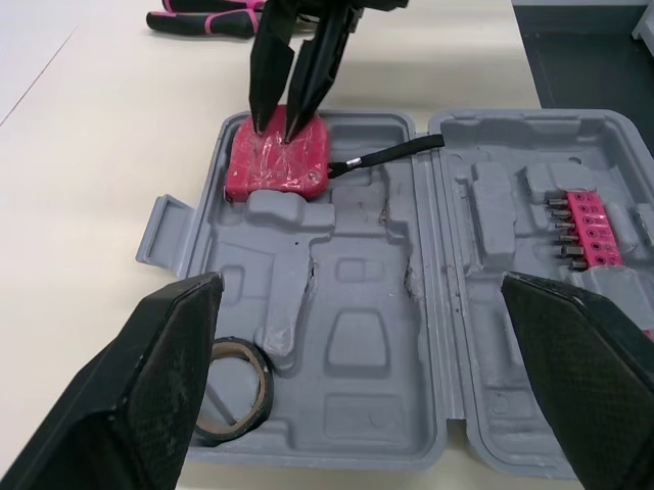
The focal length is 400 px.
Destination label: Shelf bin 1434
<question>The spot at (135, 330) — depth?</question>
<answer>6.7cm</answer>
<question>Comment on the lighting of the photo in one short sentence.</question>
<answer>The scene is brightly lit, with the pale tabletop looking very light.</answer>
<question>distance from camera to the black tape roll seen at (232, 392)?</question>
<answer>16.8cm</answer>
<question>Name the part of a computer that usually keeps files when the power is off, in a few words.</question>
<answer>The storage drive</answer>
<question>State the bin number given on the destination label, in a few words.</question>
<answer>Bin 1434</answer>
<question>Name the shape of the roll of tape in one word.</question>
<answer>Round</answer>
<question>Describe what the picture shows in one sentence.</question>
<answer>A black gripper reaches over a pink object with a black strap in an open grey tool case, which also holds a roll of tape and a pink holder of bits, on a pale table.</answer>
